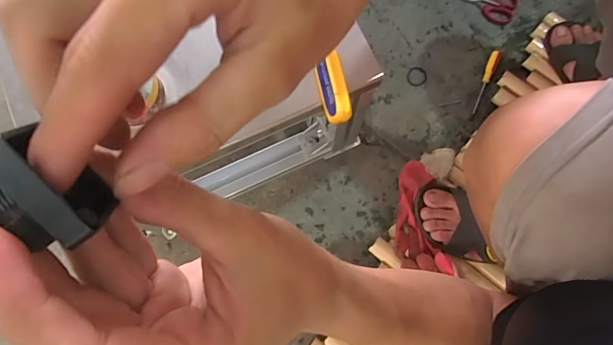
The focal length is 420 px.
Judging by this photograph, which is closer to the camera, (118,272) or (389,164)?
(118,272)

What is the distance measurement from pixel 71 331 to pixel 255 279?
0.211 feet

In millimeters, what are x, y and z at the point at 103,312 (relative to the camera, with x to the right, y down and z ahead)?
(-67, 46, 137)

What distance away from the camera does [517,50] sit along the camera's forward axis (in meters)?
0.760

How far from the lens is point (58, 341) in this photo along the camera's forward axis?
11.0 cm

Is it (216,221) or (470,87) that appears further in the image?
(470,87)

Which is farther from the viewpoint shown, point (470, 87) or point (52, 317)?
point (470, 87)

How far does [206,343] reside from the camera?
13.6 cm

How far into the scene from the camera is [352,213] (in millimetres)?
709

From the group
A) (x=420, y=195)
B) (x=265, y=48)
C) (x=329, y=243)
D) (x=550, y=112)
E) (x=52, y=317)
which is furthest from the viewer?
(x=329, y=243)

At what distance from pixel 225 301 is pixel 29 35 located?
103 mm

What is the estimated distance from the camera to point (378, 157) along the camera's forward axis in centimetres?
72.8

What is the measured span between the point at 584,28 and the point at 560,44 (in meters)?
0.047

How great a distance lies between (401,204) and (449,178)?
0.096 metres

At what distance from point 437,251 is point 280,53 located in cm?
55.2

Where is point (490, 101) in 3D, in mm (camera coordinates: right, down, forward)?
(326, -127, 741)

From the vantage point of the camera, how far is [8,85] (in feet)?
1.280

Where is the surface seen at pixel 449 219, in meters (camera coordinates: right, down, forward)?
(0.215, 0.070, 0.626)

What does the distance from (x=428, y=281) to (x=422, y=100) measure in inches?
20.38

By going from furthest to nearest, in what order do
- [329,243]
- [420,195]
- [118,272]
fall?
[329,243] → [420,195] → [118,272]

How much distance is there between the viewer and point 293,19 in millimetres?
130

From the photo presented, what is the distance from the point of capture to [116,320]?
0.459 ft

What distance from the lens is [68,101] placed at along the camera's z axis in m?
0.108
